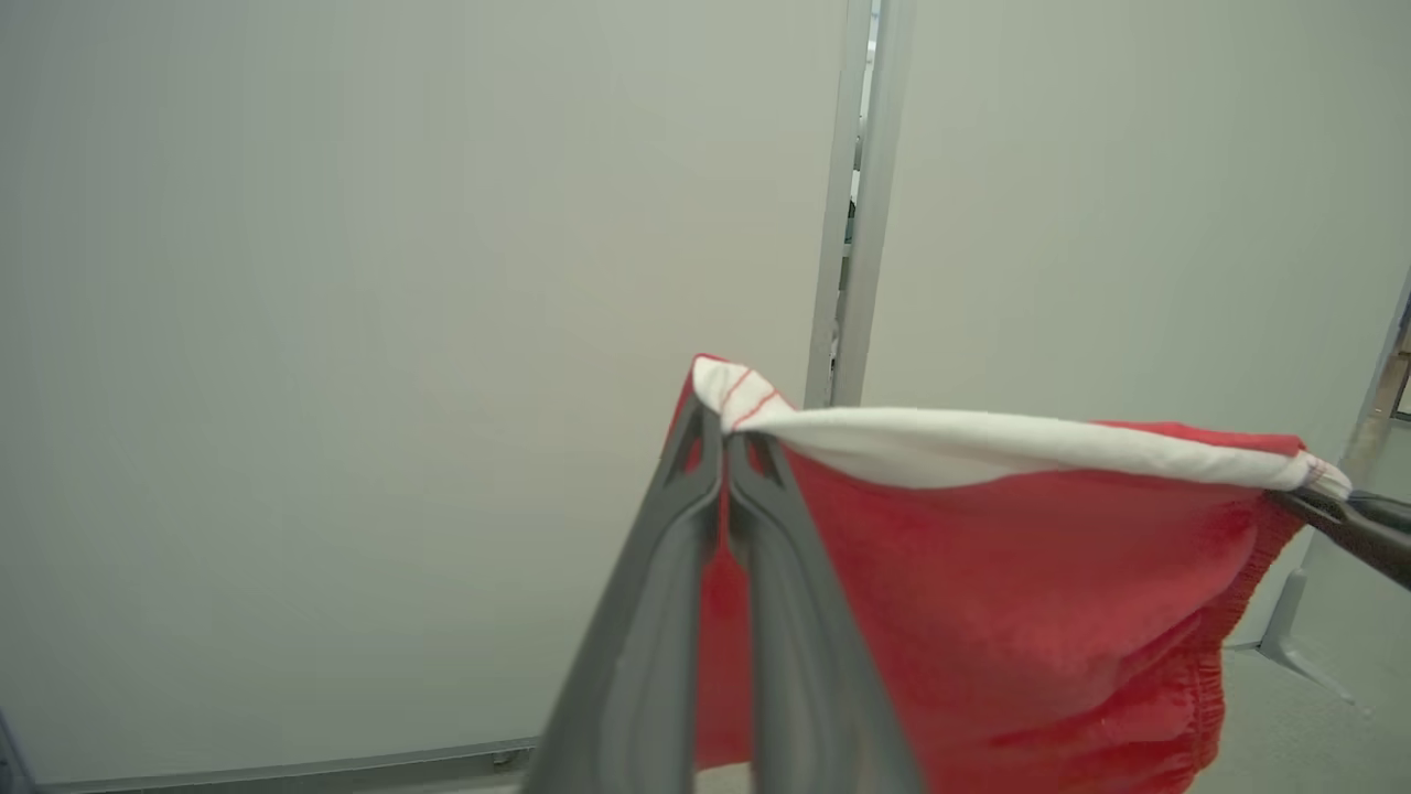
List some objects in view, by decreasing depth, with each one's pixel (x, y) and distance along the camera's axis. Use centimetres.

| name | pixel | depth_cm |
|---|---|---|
| white partition panel | [1197, 213] | 70.8 |
| white partition panel | [346, 349] | 55.9 |

